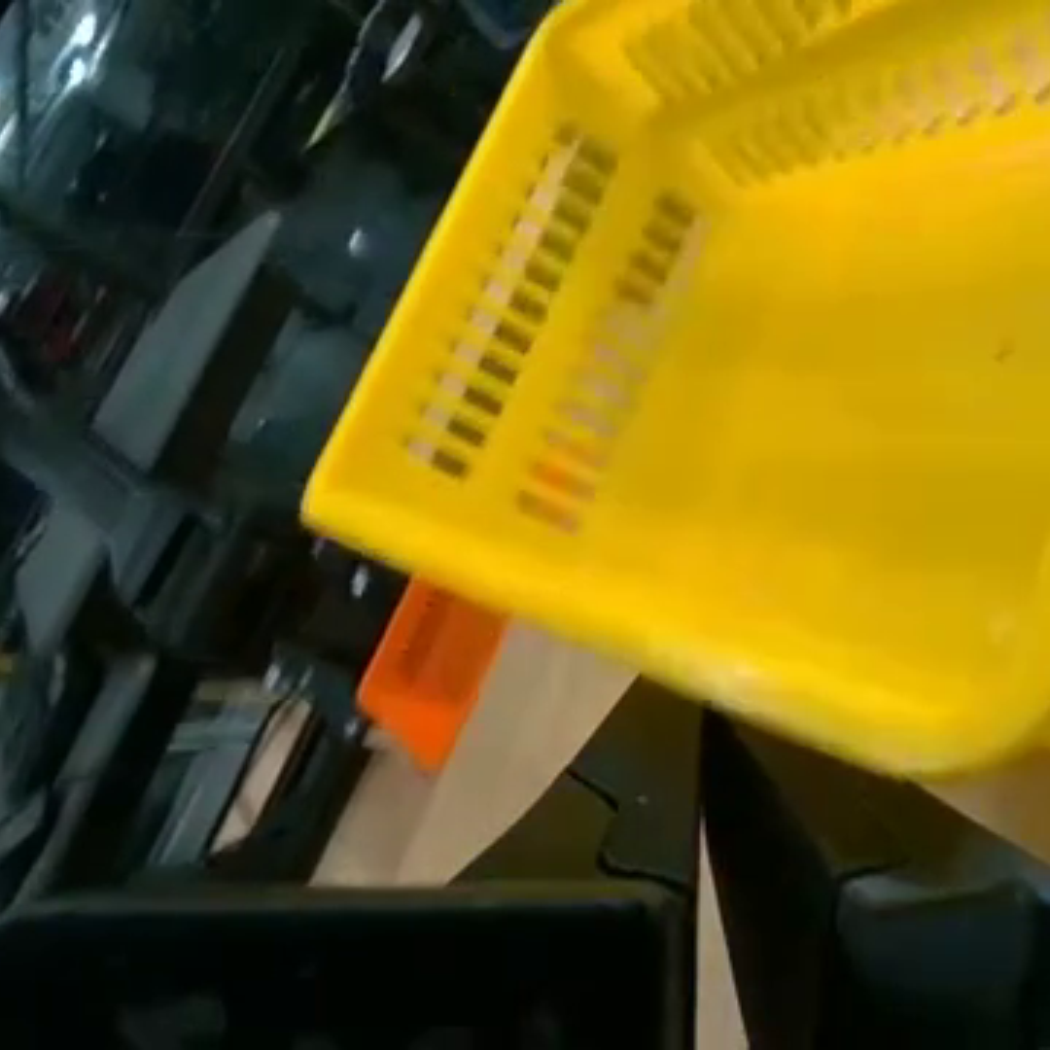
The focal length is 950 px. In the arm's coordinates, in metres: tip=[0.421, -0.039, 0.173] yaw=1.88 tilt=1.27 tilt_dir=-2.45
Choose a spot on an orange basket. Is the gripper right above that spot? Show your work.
Orange basket: pixel (430, 666)
Going straight down, the gripper lands at: (897, 784)
Offset right in the picture: about -0.321 m
Offset up in the picture: about 0.223 m
Picture right, in the arm's axes = (cos(yaw), sin(yaw)) = (cos(1.88), sin(1.88)) = (-0.304, 0.953)
Picture up, in the arm's axes = (-sin(yaw), cos(yaw)) = (-0.953, -0.304)
Move = offset right * picture right + offset up * picture up = -0.321 * (-0.304, 0.953) + 0.223 * (-0.953, -0.304) = (-0.115, -0.374) m
Goal = tip + move = (0.421, -0.039) + (-0.115, -0.374) = (0.306, -0.413) m
Distance to move = sqrt((-0.115)^2 + (-0.374)^2) = 0.391 m
Lined up (within 0.02 m)? 0.391 >= 0.02, so no
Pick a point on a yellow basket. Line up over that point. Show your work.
Yellow basket: pixel (850, 406)
Going straight down, the gripper lands at: (897, 784)
Offset right in the picture: about 0.007 m (as if seen from straight overhead; perspective puts the point's pixel left of the landing spot)
Offset up in the picture: about 0.069 m
Picture right, in the arm's axes = (cos(yaw), sin(yaw)) = (cos(1.88), sin(1.88)) = (-0.304, 0.953)
Picture up, in the arm's axes = (-sin(yaw), cos(yaw)) = (-0.953, -0.304)
Move = offset right * picture right + offset up * picture up = 0.007 * (-0.304, 0.953) + 0.069 * (-0.953, -0.304) = (-0.068, -0.014) m
Goal = tip + move = (0.421, -0.039) + (-0.068, -0.014) = (0.353, -0.053) m
Distance to move = sqrt((-0.068)^2 + (-0.014)^2) = 0.069 m
Already lined up (within 0.02 m)? 0.069 >= 0.02, so no
